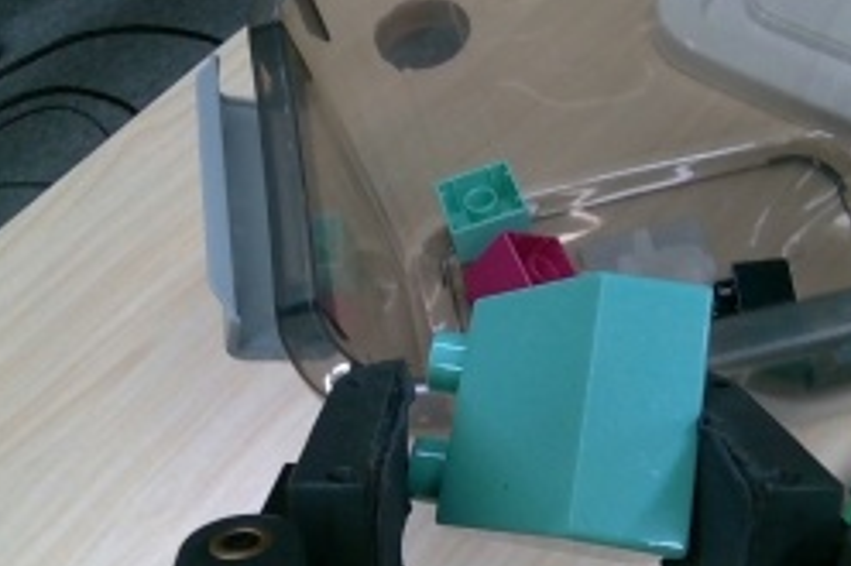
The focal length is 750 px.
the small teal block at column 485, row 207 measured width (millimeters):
32
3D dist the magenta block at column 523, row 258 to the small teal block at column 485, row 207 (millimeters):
29
